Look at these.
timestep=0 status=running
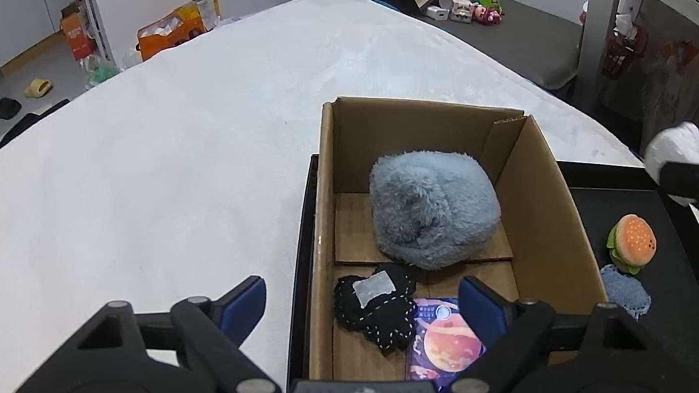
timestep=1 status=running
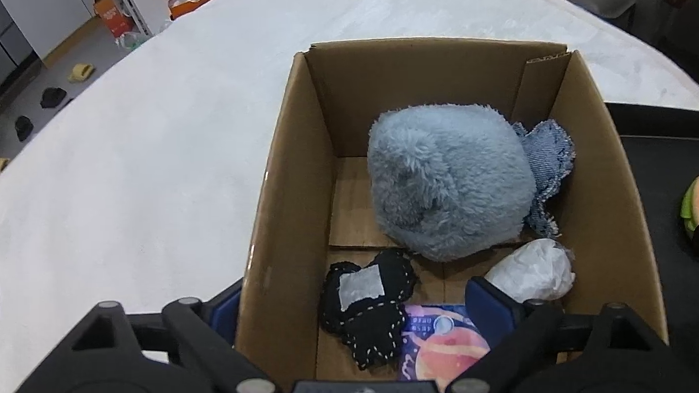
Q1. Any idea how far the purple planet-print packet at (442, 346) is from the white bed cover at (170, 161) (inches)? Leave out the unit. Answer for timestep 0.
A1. 12.6

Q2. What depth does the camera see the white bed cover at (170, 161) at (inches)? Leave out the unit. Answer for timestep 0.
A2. 13.9

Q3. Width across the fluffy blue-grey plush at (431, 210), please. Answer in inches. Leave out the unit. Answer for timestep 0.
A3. 3.4

